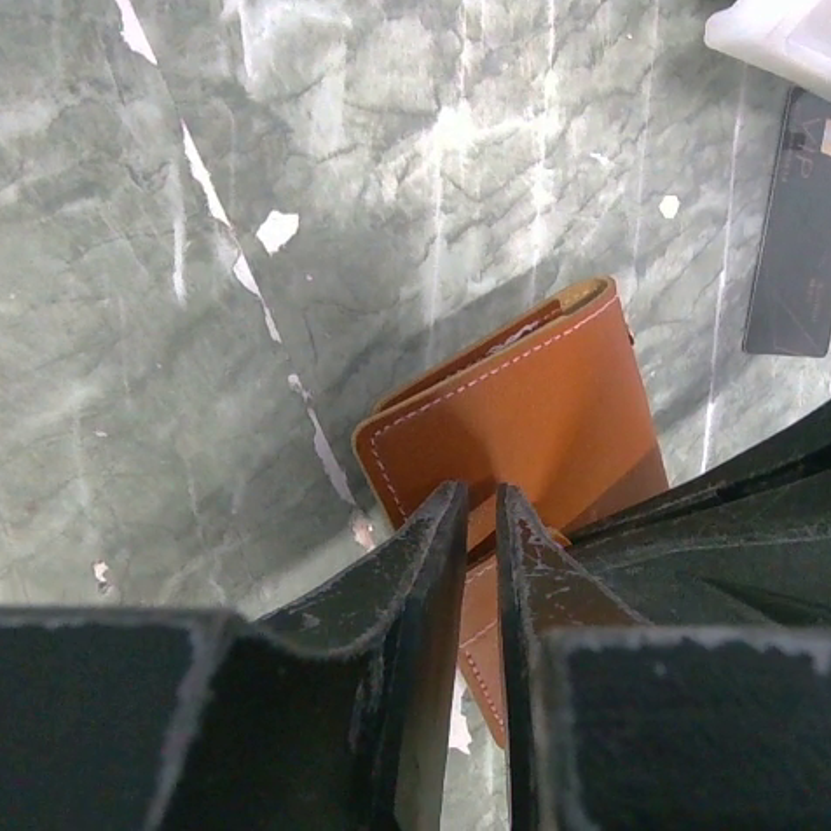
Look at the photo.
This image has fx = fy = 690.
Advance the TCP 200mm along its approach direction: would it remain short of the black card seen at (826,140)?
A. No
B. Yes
A.
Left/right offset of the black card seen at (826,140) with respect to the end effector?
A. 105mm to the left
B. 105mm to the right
B.
